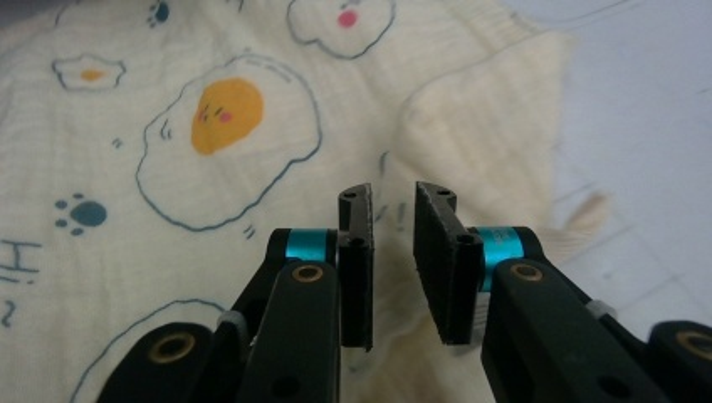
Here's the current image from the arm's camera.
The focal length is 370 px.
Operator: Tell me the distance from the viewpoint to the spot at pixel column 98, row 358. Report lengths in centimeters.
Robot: 11.5 cm, roughly.
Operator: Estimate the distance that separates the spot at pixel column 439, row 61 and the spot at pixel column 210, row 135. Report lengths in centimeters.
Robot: Roughly 10.6 cm in a straight line.
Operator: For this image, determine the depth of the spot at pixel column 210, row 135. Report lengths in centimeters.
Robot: Roughly 15.4 cm from the viewpoint.
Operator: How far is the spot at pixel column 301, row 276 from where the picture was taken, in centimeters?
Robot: Approximately 6.9 cm.
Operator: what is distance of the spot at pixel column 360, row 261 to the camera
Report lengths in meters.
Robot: Looks like 0.075 m.
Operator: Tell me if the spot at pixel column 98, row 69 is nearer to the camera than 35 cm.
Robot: yes
